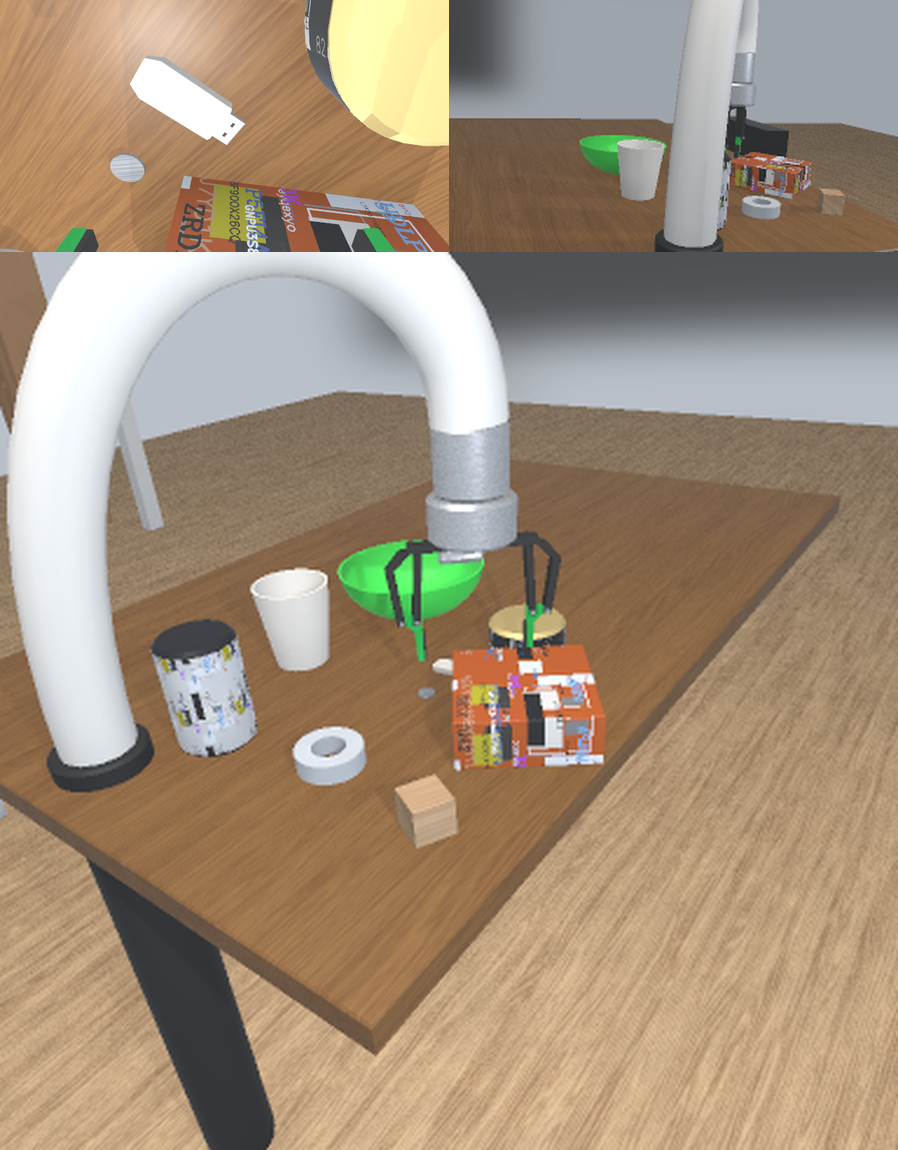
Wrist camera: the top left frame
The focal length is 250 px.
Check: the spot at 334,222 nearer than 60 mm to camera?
No

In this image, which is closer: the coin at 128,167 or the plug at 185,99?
plug

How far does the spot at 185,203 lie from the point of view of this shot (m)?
0.115

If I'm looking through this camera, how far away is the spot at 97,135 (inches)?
4.8

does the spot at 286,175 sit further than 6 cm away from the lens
Yes

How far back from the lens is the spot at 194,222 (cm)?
10.7

